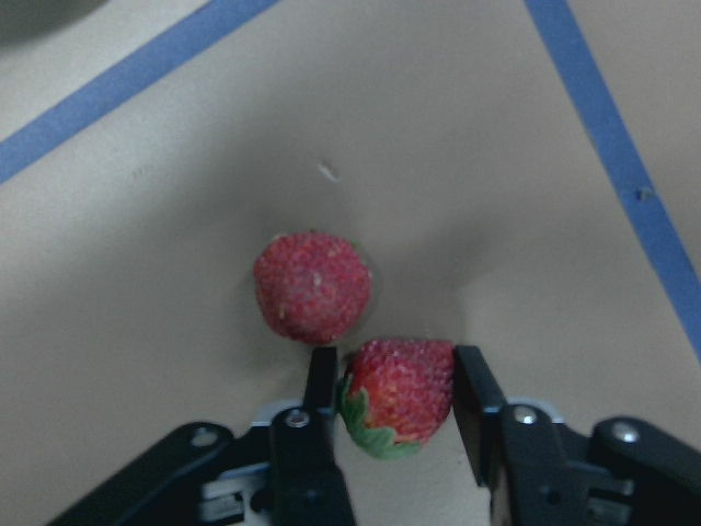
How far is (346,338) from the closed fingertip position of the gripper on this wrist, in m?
0.022

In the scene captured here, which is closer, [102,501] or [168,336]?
[102,501]

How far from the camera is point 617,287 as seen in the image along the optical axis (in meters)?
0.150

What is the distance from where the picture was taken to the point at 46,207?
0.153m

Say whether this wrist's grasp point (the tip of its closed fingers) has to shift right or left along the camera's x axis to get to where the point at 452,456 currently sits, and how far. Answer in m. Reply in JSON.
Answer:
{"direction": "right", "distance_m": 0.018}

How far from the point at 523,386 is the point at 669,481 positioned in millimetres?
66

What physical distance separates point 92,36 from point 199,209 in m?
0.055

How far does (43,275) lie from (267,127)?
8.4cm

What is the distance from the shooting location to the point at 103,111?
146mm

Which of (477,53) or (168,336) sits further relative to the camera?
(168,336)

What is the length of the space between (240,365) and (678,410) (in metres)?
0.136

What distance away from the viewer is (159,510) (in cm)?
9.0

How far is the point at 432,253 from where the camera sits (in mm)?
150

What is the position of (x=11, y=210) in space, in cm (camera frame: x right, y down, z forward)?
(-10.5, -1.5, 15.4)

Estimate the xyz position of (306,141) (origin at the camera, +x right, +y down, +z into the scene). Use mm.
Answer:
(-15, -34, 145)

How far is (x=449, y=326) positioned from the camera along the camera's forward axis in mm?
155

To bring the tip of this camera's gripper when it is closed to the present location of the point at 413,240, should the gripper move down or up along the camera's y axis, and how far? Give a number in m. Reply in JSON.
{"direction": "up", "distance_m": 0.045}

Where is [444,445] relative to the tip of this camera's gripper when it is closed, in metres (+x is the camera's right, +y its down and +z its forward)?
(0.015, 0.020, 0.004)

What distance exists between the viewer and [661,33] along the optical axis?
135 mm

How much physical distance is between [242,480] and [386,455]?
49 millimetres

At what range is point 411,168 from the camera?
146 mm

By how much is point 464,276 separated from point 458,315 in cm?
1.2

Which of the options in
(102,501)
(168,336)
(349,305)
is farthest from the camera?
(168,336)

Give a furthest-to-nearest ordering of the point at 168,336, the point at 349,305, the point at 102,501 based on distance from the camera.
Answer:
the point at 168,336, the point at 349,305, the point at 102,501

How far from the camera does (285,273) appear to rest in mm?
125

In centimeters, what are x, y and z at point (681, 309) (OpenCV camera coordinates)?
(9.5, 1.4, 15.0)

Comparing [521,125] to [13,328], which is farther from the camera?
[13,328]
